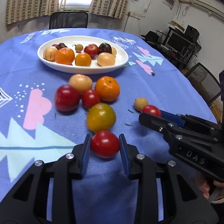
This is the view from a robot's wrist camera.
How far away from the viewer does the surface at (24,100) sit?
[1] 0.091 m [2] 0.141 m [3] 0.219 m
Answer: 2
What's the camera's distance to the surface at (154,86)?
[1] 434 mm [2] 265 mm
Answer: 2
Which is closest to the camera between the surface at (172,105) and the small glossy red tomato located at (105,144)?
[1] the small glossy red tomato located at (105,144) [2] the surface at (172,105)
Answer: 1
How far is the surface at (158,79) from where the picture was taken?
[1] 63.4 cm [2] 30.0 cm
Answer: 2
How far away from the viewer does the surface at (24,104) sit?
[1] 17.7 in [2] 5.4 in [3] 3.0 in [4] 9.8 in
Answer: 2
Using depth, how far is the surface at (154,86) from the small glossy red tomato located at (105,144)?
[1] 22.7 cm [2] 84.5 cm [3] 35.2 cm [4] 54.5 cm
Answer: 1
